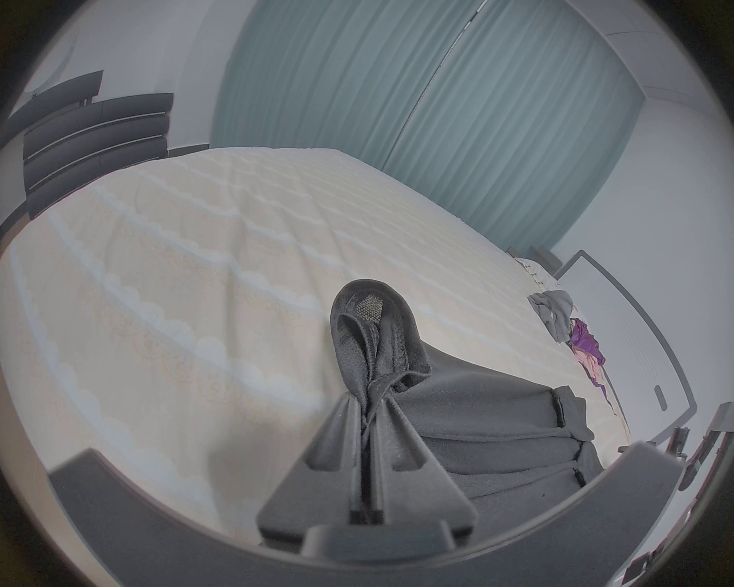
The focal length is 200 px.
Is point (299, 241) nearer to the point the photo was taken from than point (444, 367)?
A. Yes
B. No
B
Which one is deeper in the image, point (376, 153) or point (518, 240)?
A. point (518, 240)
B. point (376, 153)
A
Relative to point (311, 368), how far back does point (541, 230) sit?
A. 1.25 m
B. 0.61 m
C. 0.30 m
D. 0.15 m
A
I need to know: is point (266, 310) over 0.07 m from the camera?
A. Yes
B. No
A
What is the true 3D distance from point (518, 240) to point (444, 367)?
A. 3.22 m
B. 1.93 m
C. 9.00 m
D. 5.39 m
B
How far is point (266, 310) from point (311, 368)? Round it.
0.06 m
distance from point (376, 153) to point (541, 230)?
A. 3.17 m
B. 0.79 m
C. 6.36 m
D. 1.58 m
D
